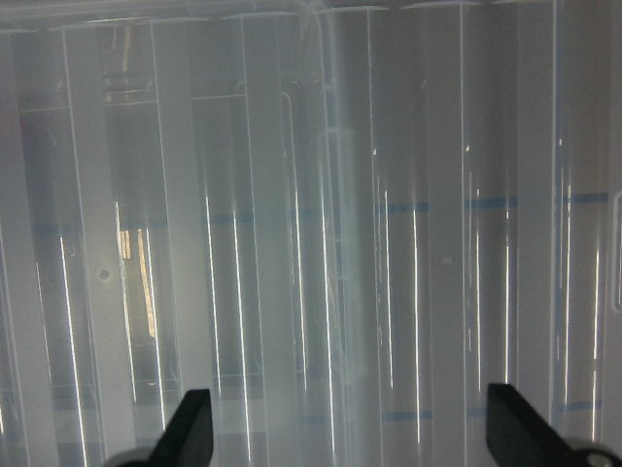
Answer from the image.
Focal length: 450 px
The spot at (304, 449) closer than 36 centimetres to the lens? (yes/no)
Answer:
No.
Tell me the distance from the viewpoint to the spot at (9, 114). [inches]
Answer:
19.0 inches.
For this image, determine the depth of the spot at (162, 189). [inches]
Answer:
19.4 inches.
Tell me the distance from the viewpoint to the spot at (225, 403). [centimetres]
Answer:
52.0 centimetres.
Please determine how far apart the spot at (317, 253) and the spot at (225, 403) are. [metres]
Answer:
0.203 metres.
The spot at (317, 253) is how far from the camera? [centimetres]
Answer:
50.1 centimetres.
